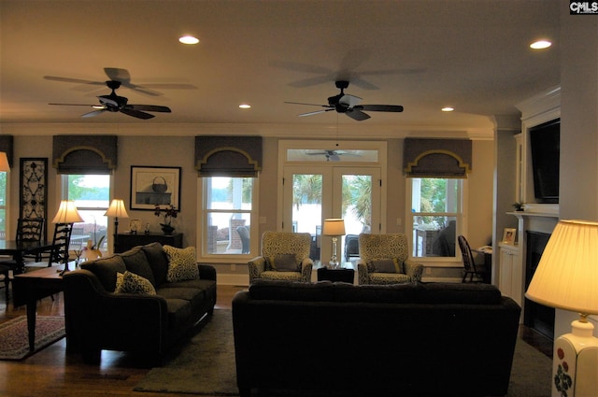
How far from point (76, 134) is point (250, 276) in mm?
4193

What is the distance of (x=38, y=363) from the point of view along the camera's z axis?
3717 millimetres

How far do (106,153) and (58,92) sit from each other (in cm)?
232

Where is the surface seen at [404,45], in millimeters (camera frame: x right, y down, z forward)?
(804, -1172, 3291)

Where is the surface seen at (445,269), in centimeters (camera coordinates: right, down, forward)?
(248, 121, 730)

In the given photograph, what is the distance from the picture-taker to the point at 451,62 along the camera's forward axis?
3680 mm

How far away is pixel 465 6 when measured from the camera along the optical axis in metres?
2.61

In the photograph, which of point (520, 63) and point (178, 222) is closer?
point (520, 63)

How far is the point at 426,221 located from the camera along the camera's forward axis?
24.2 feet

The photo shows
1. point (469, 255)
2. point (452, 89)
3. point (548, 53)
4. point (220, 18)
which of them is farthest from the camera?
point (469, 255)

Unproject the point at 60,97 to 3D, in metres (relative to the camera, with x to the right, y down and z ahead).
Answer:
(-2.97, -1.26, 5.36)

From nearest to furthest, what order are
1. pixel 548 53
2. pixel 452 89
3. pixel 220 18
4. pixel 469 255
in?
1. pixel 220 18
2. pixel 548 53
3. pixel 452 89
4. pixel 469 255

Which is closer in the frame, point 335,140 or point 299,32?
point 299,32

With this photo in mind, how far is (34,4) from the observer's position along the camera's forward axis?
8.81ft

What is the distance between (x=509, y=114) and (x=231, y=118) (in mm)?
3969

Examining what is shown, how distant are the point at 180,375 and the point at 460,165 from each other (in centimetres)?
552

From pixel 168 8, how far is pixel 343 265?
3982 mm

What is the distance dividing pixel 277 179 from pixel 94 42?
4223 millimetres

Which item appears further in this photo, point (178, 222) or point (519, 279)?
point (178, 222)

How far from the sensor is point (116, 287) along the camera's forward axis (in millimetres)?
3885

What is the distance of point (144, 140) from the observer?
737cm

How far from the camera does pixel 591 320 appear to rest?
2.13 meters

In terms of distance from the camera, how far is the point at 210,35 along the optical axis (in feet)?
10.4
